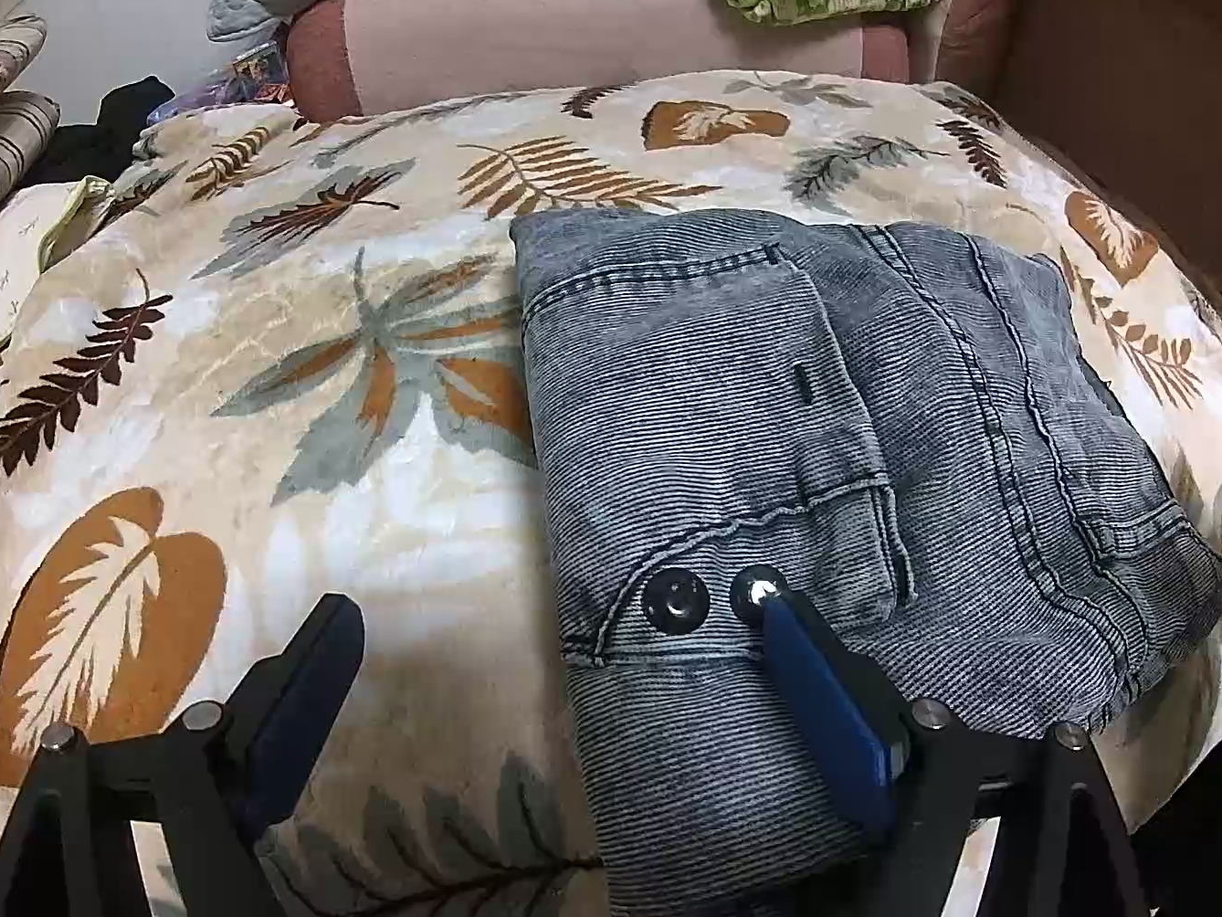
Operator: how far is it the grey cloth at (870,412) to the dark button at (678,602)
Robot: 6.9 cm.
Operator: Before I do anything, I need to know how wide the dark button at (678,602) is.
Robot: 1.4 cm.
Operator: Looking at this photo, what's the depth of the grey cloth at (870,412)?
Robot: 12.5 cm.
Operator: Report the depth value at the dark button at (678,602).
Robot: 11.1 cm.
